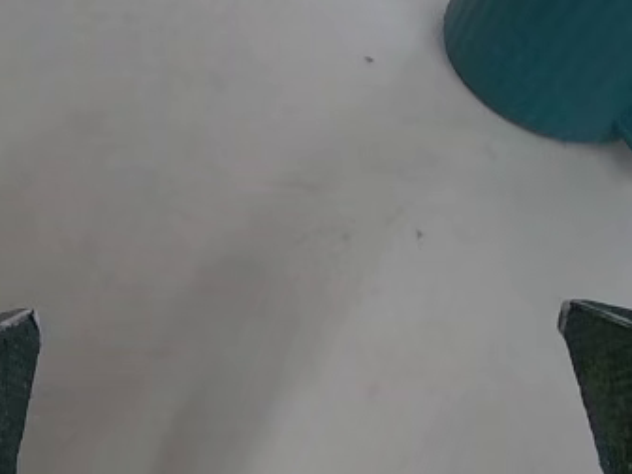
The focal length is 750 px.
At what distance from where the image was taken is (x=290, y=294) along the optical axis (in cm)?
16.9

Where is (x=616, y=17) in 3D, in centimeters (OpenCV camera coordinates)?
(7.2, -5.3, 18.9)

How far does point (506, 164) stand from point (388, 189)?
3.8cm

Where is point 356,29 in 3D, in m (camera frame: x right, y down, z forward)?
(0.012, -0.062, 0.227)

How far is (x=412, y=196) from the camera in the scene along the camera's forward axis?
19.6 cm

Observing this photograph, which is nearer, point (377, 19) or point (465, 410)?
point (465, 410)

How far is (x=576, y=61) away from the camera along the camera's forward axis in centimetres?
20.1

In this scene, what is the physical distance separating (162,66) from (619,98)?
123mm

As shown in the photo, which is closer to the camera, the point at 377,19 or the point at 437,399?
the point at 437,399

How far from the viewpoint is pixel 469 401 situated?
16.5cm

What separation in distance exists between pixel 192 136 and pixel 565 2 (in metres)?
0.10

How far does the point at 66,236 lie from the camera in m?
0.16

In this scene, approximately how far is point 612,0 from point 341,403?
0.379ft

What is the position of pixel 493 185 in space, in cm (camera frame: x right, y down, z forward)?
(4.7, -1.4, 20.6)

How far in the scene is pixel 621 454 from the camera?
0.09 metres

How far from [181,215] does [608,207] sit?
4.61 inches

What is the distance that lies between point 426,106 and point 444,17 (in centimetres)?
3.9

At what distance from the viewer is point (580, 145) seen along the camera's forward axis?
0.731 feet

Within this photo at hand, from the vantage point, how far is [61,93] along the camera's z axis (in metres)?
0.18

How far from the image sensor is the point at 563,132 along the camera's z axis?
0.22m
